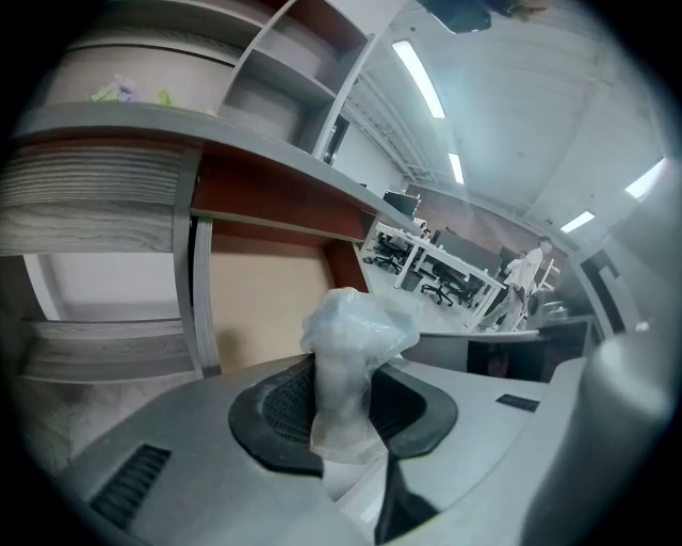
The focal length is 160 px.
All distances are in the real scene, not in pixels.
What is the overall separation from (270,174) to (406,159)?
199.19 inches

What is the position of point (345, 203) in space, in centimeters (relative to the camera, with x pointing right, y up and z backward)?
(0.7, 9.4, -19.9)

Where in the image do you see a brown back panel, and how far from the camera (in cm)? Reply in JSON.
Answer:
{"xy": [266, 303], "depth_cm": 16.8}

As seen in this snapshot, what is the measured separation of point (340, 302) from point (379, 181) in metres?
5.004

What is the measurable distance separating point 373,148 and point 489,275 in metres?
3.894

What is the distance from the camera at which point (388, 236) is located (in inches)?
128.93

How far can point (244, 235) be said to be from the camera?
6.79 inches

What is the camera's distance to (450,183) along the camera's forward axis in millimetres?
3716

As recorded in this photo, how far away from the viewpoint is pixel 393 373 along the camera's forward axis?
0.244 ft

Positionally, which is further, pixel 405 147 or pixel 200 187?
pixel 405 147

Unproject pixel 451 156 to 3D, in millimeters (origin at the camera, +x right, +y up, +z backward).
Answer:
(2064, 2207, -2224)

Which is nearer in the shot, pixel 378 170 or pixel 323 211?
pixel 323 211

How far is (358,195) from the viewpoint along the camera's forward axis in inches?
4.91

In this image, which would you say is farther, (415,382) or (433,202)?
(433,202)

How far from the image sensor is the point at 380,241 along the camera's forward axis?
3394 mm

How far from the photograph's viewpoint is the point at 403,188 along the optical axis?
485.6 centimetres

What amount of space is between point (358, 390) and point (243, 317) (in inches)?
5.00

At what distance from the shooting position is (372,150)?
11.367 ft

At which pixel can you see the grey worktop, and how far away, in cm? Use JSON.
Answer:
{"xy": [260, 147], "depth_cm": 6.5}
